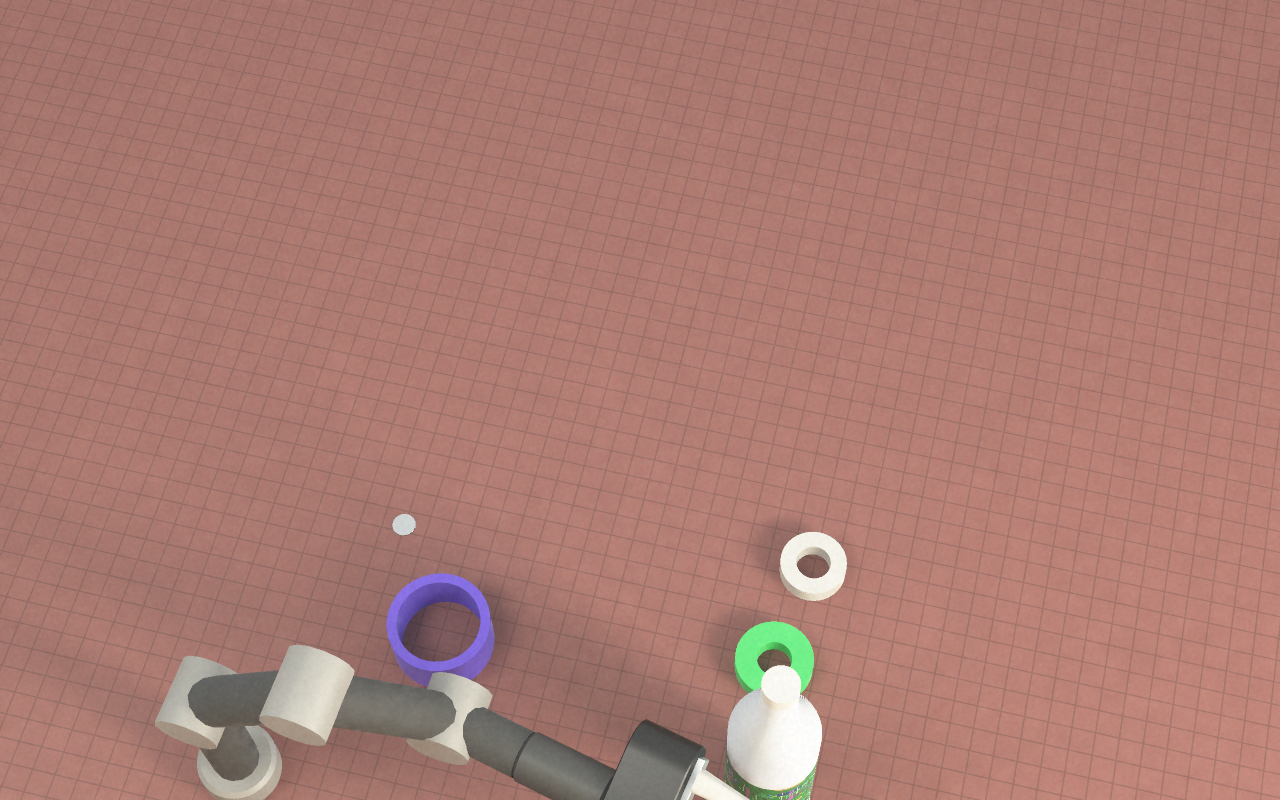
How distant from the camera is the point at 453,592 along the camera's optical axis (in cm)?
188.0

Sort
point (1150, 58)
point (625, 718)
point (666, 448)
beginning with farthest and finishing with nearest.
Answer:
point (1150, 58), point (666, 448), point (625, 718)

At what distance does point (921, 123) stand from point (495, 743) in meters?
0.856

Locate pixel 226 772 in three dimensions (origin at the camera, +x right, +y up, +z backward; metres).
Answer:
(-0.357, -0.322, -1.771)

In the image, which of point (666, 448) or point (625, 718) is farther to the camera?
point (666, 448)

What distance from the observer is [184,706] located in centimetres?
163.9

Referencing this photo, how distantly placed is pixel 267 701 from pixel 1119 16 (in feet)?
3.994

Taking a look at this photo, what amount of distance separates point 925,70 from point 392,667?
2.780 feet

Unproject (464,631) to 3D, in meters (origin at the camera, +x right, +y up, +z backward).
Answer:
(-0.162, -0.214, -1.891)

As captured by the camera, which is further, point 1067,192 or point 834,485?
point 1067,192

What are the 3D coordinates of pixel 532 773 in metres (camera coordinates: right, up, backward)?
(-0.086, -0.297, -1.631)

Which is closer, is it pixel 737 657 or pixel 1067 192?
pixel 737 657

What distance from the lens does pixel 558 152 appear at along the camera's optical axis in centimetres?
212.9

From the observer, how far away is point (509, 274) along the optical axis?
2064 mm

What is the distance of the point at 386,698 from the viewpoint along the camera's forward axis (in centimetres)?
158.4

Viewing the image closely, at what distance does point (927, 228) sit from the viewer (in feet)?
6.824

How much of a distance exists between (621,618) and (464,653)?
15.6 cm

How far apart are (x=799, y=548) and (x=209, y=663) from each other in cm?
55.9

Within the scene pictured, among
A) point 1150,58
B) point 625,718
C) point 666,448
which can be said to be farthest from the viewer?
point 1150,58

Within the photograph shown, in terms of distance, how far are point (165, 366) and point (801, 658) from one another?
691mm

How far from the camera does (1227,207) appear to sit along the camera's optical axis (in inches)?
82.11

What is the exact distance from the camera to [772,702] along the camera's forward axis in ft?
5.069

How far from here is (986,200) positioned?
2.094 m
